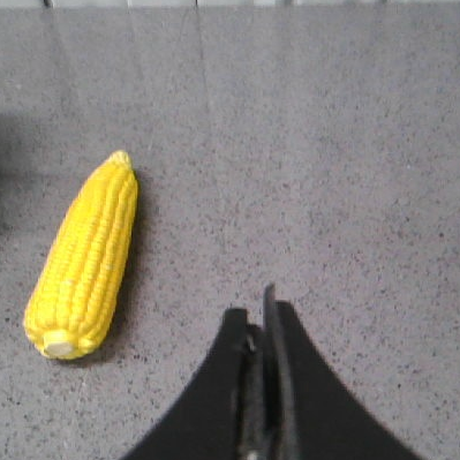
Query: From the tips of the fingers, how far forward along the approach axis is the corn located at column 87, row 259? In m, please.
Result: roughly 0.218 metres
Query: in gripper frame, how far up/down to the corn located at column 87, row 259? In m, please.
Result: down by 0.091 metres
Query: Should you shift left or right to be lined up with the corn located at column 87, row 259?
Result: left
